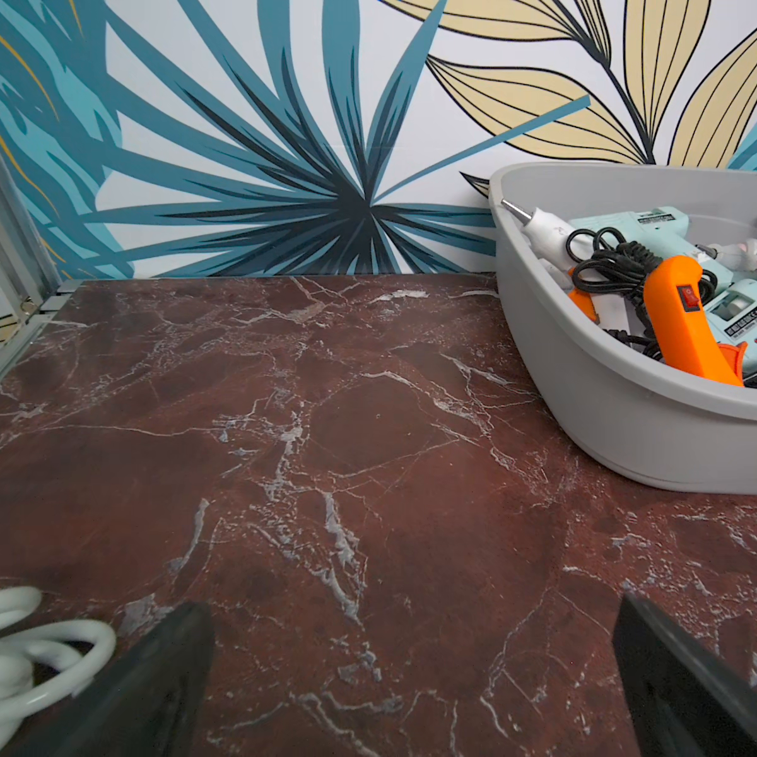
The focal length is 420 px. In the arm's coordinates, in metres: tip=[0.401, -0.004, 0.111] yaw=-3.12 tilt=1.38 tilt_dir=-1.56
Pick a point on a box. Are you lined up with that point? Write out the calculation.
Box: at (727, 446)
Where the gripper would land if it went straight down: (392, 749)
Error right in the image ~ 0.148 m
Error up in the image ~ 0.092 m
Image right, in the arm's axes = (cos(yaw), sin(yaw)) = (cos(-3.12), sin(-3.12)) = (-1.000, -0.022)
Image up, in the arm's axes = (-sin(yaw), cos(yaw)) = (0.022, -1.000)
Move = error right * image right + error up * image up = 0.148 * (-1.000, -0.022) + 0.092 * (0.022, -1.000) = (-0.146, -0.095) m
Goal = tip + move = (0.401, -0.004) + (-0.146, -0.095) = (0.255, -0.099) m
Length of the move = sqrt((-0.146)**2 + (-0.095)**2) = 0.174 m
Lined up (within 0.02 m)? 0.174 >= 0.02, so no
